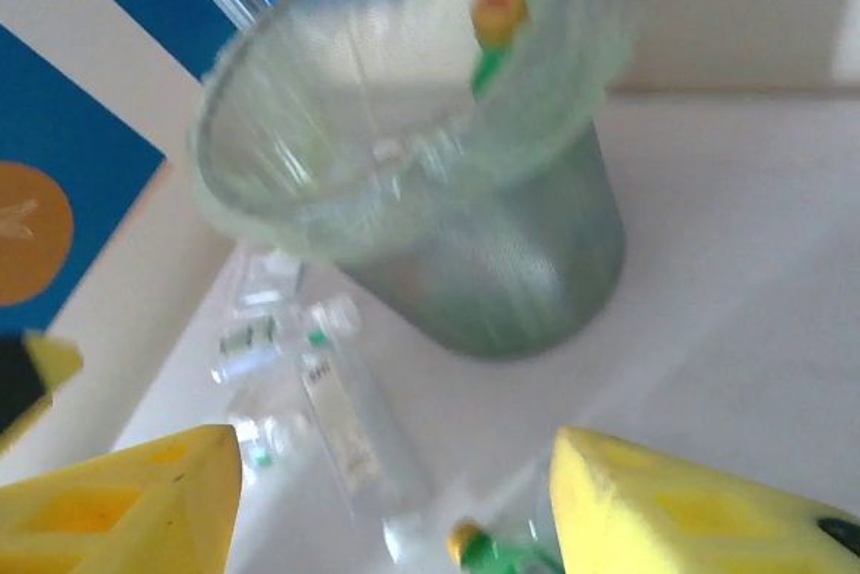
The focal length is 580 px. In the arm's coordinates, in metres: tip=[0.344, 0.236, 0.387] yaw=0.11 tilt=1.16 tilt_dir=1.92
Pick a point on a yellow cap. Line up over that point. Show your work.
Yellow cap: at (467, 530)
Spot straight below the gripper: below the image
Offset right in the image ≈ -0.128 m
Offset up in the image ≈ 0.053 m
Image right, in the arm's axes = (cos(yaw), sin(yaw)) = (cos(0.11), sin(0.11)) = (0.994, 0.110)
Image up, in the arm's axes = (-sin(yaw), cos(yaw)) = (-0.110, 0.994)
Move = offset right * image right + offset up * image up = -0.128 * (0.994, 0.110) + 0.053 * (-0.110, 0.994) = (-0.133, 0.039) m
New position = tip + move = (0.344, 0.236) + (-0.133, 0.039) = (0.211, 0.275) m
Length of the move = sqrt((-0.133)^2 + 0.039^2) = 0.139 m
Lined up already (within 0.02 m)? 0.139 >= 0.02, so no
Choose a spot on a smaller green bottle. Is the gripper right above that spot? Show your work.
Smaller green bottle: at (509, 571)
Spot straight below the gripper: below the image
Offset right in the image ≈ -0.091 m
Offset up in the image ≈ 0.022 m
Image right, in the arm's axes = (cos(yaw), sin(yaw)) = (cos(0.11), sin(0.11)) = (0.994, 0.110)
Image up, in the arm's axes = (-sin(yaw), cos(yaw)) = (-0.110, 0.994)
Move = offset right * image right + offset up * image up = -0.091 * (0.994, 0.110) + 0.022 * (-0.110, 0.994) = (-0.093, 0.012) m
New position = tip + move = (0.344, 0.236) + (-0.093, 0.012) = (0.251, 0.248) m
Length of the move = sqrt((-0.093)^2 + 0.012^2) = 0.094 m
Lined up (within 0.02 m)? 0.094 >= 0.02, so no
